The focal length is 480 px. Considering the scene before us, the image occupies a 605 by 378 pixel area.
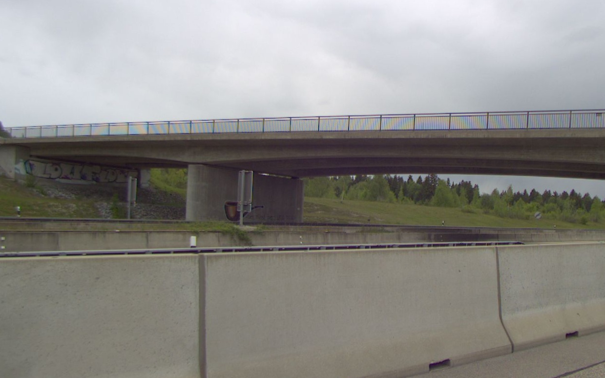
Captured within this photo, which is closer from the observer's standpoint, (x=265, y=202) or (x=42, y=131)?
(x=265, y=202)

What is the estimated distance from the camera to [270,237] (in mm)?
26125

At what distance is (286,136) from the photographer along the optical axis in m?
38.2

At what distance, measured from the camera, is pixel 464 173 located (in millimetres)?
43577

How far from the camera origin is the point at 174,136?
43957 millimetres

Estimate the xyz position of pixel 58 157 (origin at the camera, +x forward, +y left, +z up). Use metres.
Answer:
(59.00, 27.82, 3.31)

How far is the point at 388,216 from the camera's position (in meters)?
70.8

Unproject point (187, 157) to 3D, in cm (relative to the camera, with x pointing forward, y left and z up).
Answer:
(4577, 1043, 278)

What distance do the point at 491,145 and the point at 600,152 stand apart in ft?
22.4

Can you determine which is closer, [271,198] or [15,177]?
[271,198]

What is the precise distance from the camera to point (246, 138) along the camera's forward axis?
1575 inches

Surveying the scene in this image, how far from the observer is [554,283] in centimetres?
594

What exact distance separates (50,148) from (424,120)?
4207 centimetres

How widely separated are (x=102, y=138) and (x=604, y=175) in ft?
148

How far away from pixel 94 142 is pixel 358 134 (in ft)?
94.7

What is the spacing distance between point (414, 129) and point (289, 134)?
32.8ft

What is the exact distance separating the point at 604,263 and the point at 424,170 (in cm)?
3904

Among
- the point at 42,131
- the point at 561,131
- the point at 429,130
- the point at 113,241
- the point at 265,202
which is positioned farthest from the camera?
the point at 42,131

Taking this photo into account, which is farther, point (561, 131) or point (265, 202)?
point (265, 202)

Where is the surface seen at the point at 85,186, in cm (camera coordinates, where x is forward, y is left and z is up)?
(5884, 2490, 19)

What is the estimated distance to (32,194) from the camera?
51.3 metres

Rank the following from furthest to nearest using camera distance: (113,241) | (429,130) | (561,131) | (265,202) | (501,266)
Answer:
(265,202) → (429,130) → (561,131) → (113,241) → (501,266)

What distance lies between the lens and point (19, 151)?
56426 millimetres
